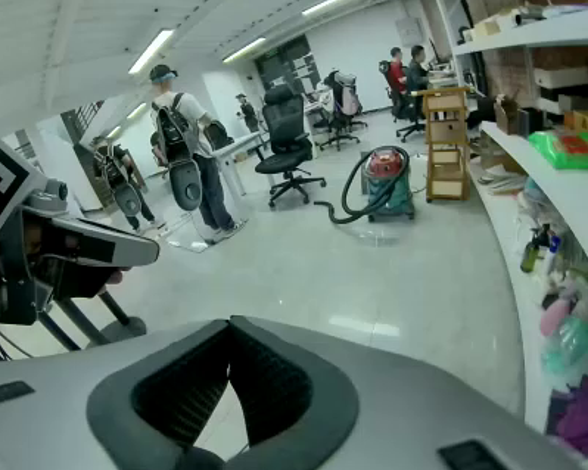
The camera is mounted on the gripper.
What's the depth of the spot at pixel 264,214 in this frame (meters)?
2.33
The spot at pixel 189,214 is how far from the spot at pixel 134,313 (meters)?
1.82
The spot at pixel 282,148 to the spot at pixel 398,208, how far (meters)?
1.48
Estimate depth: the spot at pixel 112,155. Use meters.
2.22
